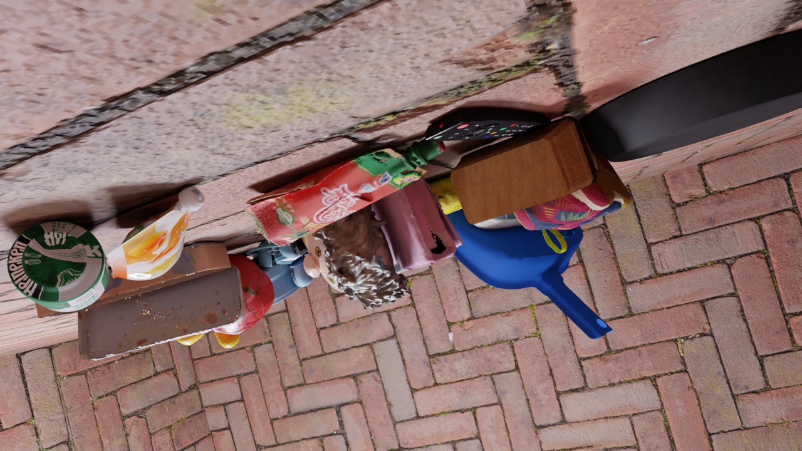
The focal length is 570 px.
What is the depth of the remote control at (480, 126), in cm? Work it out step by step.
Edges: (431, 123), (549, 123)
True size across the view ≈ 8.5 cm
Size in the image = 549 − 431 = 118 px
Depth = focal length × true size ÷ size in the image = 570 × 8.5 ÷ 118 = 41.1 cm
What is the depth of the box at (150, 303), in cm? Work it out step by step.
Edges: (78, 322), (240, 276)
True size across the view ≈ 19.4 cm
Size in the image = √((240 − 78)² + (322 − 276)²) = 168 px
Depth = focal length × true size ÷ size in the image = 570 × 19.4 ÷ 168 = 65.8 cm
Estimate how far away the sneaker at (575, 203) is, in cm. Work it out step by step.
Edges: (527, 229), (610, 164)
True size across the view ≈ 11.5 cm
Size in the image = √((610 − 527)² + (229 − 164)²) = 105 px
Depth = focal length × true size ÷ size in the image = 570 × 11.5 ÷ 105 = 62.4 cm
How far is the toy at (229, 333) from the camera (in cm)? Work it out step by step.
Edges: (242, 254), (189, 345)
True size across the view ≈ 14.4 cm
Size in the image = √((242 − 189)² + (345 − 254)²) = 105 px
Depth = focal length × true size ÷ size in the image = 570 × 14.4 ÷ 105 = 78.2 cm
